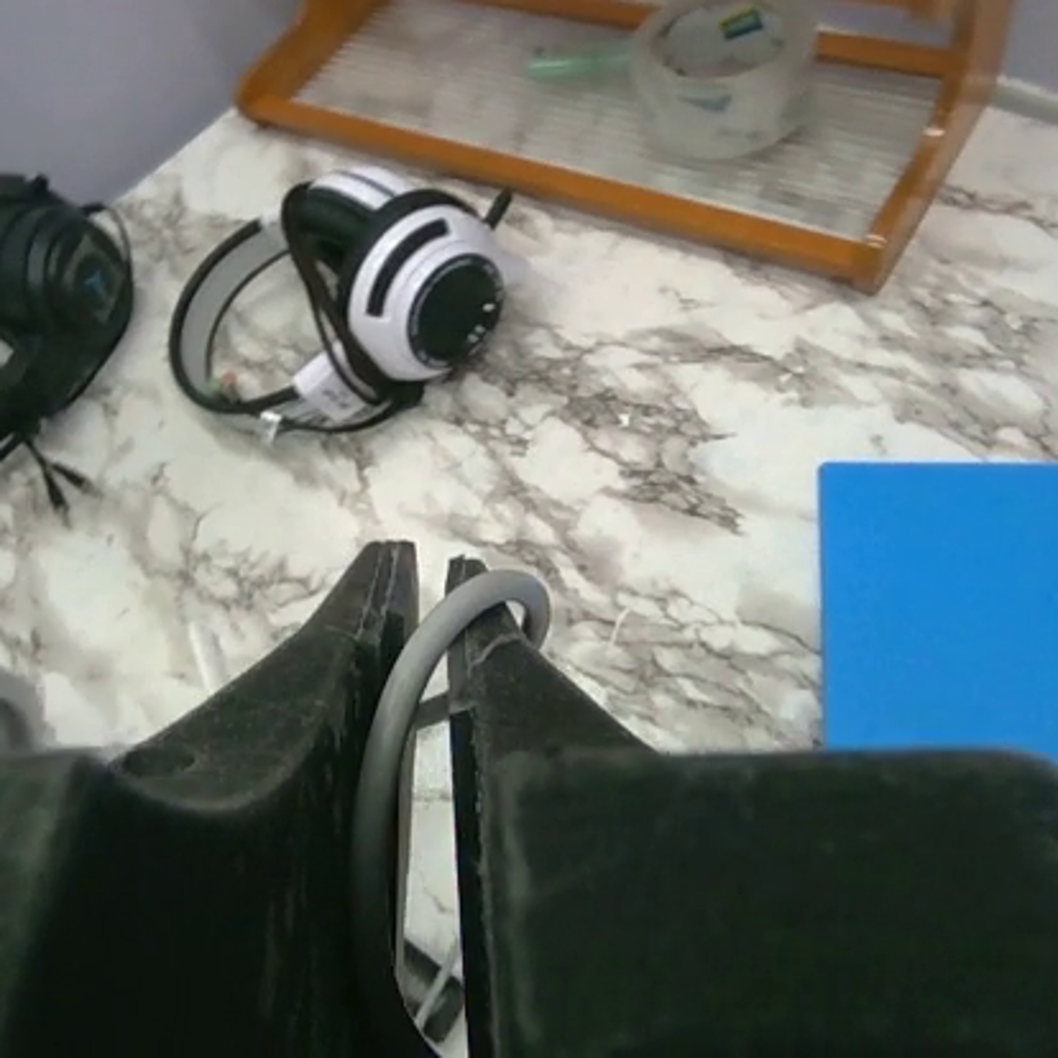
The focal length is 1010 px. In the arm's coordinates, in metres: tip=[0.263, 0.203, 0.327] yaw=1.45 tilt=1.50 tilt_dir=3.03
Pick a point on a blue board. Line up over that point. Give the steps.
Blue board: at (1036, 609)
Going straight down, the gripper lands at: (640, 954)
Offset right in the picture ≈ 0.183 m
Offset up in the picture ≈ 0.123 m
Picture right, in the arm's axes = (cos(yaw), sin(yaw)) = (cos(1.45), sin(1.45)) = (0.121, 0.993)
Picture up, in the arm's axes = (-sin(yaw), cos(yaw)) = (-0.993, 0.121)
Move = offset right · picture right + offset up · picture up = 0.183 · (0.121, 0.993) + 0.123 · (-0.993, 0.121) = (-0.100, 0.197) m
New position = tip + move = (0.263, 0.203) + (-0.100, 0.197) = (0.163, 0.400) m
Distance to move = √((-0.100)² + 0.197²) = 0.221 m
Already lined up (within 0.02 m)? 0.221 ≥ 0.02, so no
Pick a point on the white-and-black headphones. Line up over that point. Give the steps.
White-and-black headphones: at (410, 259)
Going straight down, the gripper lands at: (640, 954)
Offset right in the picture ≈ -0.075 m
Offset up in the picture ≈ 0.314 m
Picture right, in the arm's axes = (cos(yaw), sin(yaw)) = (cos(1.45), sin(1.45)) = (0.121, 0.993)
Picture up, in the arm's axes = (-sin(yaw), cos(yaw)) = (-0.993, 0.121)
Move = offset right · picture right + offset up · picture up = -0.075 · (0.121, 0.993) + 0.314 · (-0.993, 0.121) = (-0.321, -0.036) m
New position = tip + move = (0.263, 0.203) + (-0.321, -0.036) = (-0.058, 0.167) m
Distance to move = √((-0.321)² + (-0.036)²) = 0.323 m
Already lined up (within 0.02 m)? 0.323 ≥ 0.02, so no
